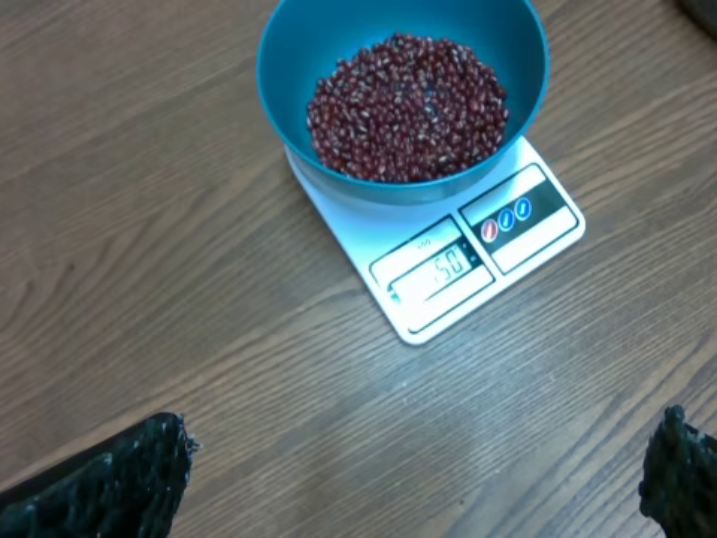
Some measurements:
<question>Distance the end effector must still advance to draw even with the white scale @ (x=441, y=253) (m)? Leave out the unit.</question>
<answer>0.230</answer>
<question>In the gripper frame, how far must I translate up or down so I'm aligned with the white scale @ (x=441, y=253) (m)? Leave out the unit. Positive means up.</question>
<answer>-0.062</answer>
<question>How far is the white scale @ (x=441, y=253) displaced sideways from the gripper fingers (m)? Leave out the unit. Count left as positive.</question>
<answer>-0.011</answer>
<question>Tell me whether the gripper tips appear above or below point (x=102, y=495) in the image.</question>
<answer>above</answer>
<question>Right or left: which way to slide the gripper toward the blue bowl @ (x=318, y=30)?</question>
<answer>left</answer>
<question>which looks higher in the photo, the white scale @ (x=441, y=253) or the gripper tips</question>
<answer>the white scale @ (x=441, y=253)</answer>
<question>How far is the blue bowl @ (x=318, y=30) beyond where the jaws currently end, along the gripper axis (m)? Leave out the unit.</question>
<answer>0.287</answer>
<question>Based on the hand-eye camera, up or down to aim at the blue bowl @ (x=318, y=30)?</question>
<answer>up</answer>
